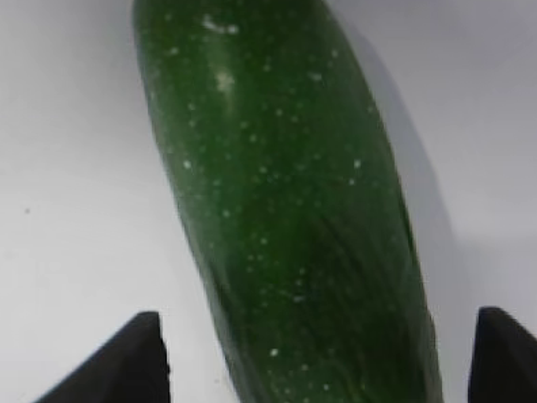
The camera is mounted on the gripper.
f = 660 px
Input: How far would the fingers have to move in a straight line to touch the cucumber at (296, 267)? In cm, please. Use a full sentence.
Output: The gap between the jaw tips and the cucumber at (296, 267) is about 2.0 centimetres.
